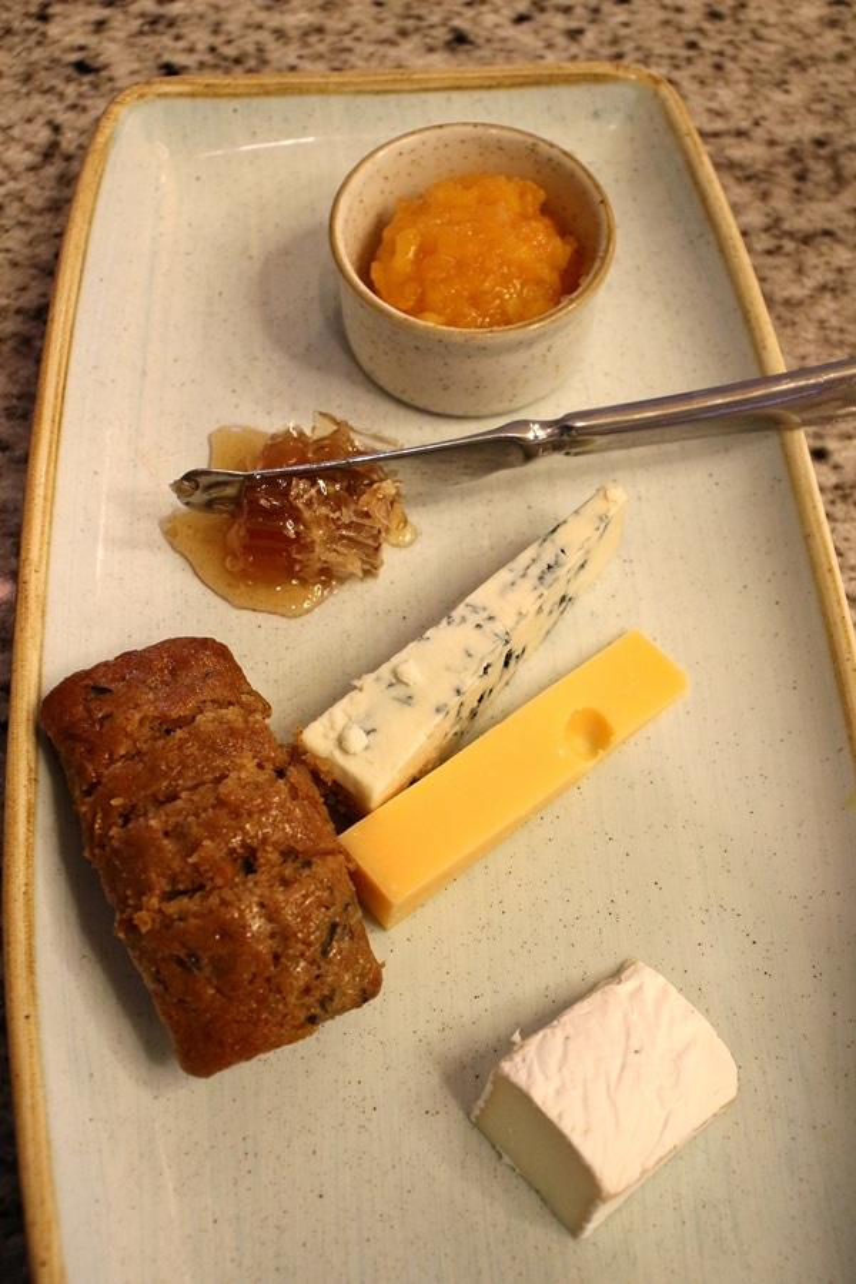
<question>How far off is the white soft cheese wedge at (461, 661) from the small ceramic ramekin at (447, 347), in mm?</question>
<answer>Straight line: 78 mm.</answer>
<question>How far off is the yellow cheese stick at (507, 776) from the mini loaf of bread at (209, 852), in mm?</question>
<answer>Straight line: 69 mm.</answer>
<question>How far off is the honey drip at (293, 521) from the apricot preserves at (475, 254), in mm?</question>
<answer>Straight line: 79 mm.</answer>
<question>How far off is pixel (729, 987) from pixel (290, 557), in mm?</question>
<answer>Straight line: 135 mm.</answer>
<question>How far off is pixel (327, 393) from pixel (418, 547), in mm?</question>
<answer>Straight line: 51 mm.</answer>
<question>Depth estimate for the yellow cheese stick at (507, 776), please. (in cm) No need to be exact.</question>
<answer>Approximately 30 cm.</answer>
